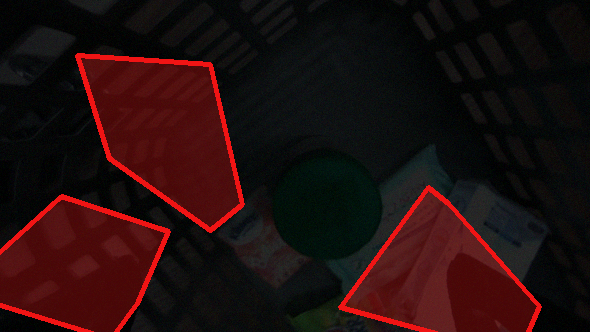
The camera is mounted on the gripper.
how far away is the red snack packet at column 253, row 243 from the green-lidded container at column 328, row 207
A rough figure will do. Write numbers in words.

four inches

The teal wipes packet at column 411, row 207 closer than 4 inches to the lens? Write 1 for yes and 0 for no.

0

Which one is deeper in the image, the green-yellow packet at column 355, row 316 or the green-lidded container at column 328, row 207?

the green-yellow packet

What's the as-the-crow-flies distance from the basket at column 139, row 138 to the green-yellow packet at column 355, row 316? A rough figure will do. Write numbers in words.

nine inches

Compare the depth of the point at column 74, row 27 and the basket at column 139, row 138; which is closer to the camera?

the point at column 74, row 27

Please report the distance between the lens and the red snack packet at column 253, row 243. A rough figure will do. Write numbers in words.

ten inches

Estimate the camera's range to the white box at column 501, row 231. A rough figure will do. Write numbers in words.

nine inches

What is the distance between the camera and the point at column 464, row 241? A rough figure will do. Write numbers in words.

nine inches

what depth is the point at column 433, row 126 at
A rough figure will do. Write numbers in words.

ten inches

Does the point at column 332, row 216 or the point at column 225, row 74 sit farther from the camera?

the point at column 225, row 74

